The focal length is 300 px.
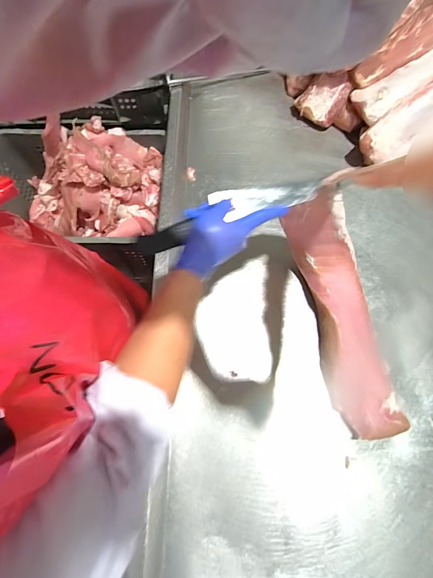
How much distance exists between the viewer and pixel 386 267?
25.13 inches

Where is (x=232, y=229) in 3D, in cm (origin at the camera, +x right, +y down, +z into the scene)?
(2.2, -8.1, 40.6)

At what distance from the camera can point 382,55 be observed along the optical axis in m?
0.676

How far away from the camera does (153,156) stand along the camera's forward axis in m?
0.889

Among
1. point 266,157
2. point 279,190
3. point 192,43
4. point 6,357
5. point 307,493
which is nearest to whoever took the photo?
point 192,43

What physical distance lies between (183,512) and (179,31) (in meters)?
0.596

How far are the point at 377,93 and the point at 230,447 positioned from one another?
81.9 centimetres

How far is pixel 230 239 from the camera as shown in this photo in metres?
0.406

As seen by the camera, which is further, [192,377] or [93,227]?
[93,227]

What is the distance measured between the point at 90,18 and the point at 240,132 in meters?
0.707

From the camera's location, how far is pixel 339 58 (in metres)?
0.127

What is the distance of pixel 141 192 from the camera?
860 mm

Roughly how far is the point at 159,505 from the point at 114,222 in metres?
0.680

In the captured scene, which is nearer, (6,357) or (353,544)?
(6,357)

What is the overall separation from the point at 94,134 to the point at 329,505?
0.983 meters

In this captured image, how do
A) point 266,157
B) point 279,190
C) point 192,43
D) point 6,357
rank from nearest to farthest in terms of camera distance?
point 192,43
point 6,357
point 279,190
point 266,157

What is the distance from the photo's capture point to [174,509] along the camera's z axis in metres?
0.490

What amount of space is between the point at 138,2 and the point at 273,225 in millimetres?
578

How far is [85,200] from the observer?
32.65 inches

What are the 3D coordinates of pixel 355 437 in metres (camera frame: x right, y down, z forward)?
(0.245, 0.262, 0.529)

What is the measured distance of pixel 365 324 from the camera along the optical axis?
1.843 feet

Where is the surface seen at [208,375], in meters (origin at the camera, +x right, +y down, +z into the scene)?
(-0.015, 0.160, 0.554)

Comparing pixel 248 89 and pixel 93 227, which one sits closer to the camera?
pixel 248 89
